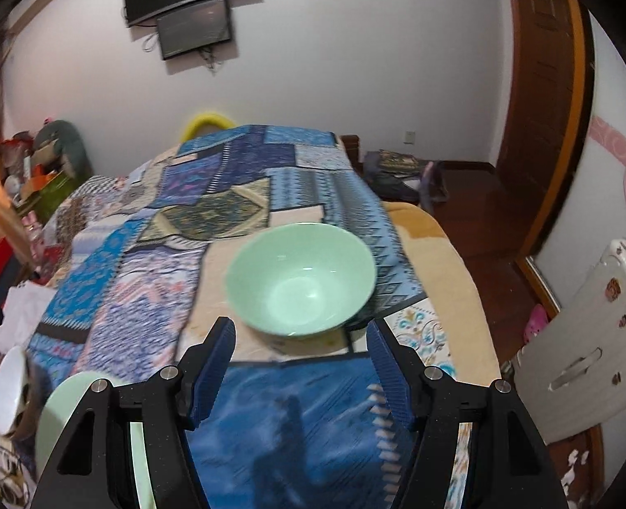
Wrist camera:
**Question:** Estimate the distance from the camera to the spot at pixel (445, 135). In inches, please. Answer in JSON.
**Answer:** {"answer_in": 60.4}

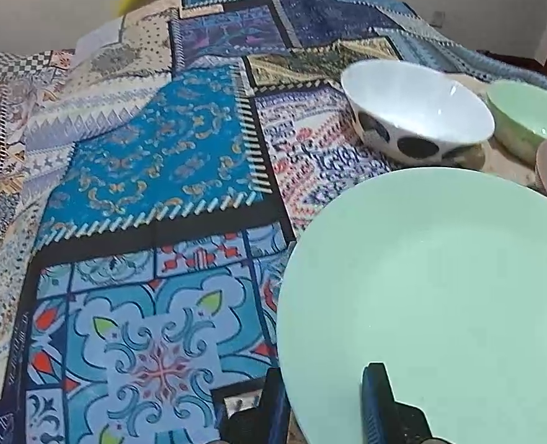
**Question:** Estimate the distance from the camera to the spot at pixel (120, 99). In inches, please. Answer in JSON.
**Answer:** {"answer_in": 20.4}

